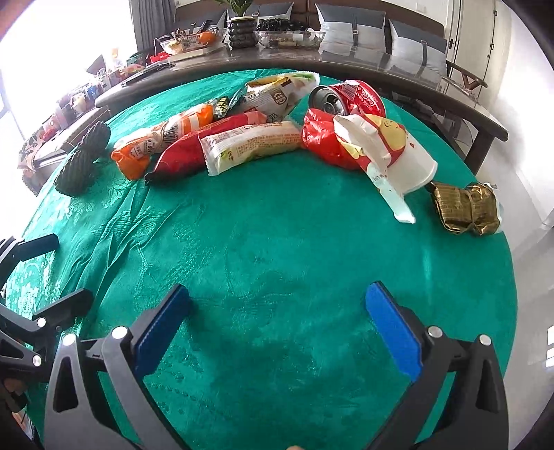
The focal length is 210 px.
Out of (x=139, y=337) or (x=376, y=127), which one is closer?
(x=139, y=337)

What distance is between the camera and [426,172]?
0.125 meters

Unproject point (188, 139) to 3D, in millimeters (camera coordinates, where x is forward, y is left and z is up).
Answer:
(152, 71, 73)

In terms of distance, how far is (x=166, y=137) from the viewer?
0.166 m

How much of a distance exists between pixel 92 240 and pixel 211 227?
0.109 m

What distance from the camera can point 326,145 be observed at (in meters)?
0.147

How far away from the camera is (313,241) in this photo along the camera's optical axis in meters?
0.128

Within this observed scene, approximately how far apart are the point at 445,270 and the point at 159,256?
19.3 centimetres

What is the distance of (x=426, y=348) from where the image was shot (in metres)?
0.055

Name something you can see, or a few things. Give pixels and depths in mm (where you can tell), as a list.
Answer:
- gold foil wrapper (465, 207)
- white paper cup (391, 152): 126 mm
- white snack packet (249, 143): 150 mm
- red packet (194, 148): 153 mm
- orange wrapper (155, 142): 165 mm
- long dark table (346, 65): 328 mm

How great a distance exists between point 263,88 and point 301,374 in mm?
239

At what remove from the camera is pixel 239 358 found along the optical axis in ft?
0.294

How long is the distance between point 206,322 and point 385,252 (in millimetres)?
113

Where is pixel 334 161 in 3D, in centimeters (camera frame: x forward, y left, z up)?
(15.8, -4.7, 5.4)

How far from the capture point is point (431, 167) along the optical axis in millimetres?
125

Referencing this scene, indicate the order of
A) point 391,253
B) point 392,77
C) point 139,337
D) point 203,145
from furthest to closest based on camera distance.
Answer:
point 392,77, point 203,145, point 391,253, point 139,337

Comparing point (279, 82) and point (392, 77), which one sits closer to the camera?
point (279, 82)

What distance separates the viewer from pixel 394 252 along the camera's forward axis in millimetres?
121
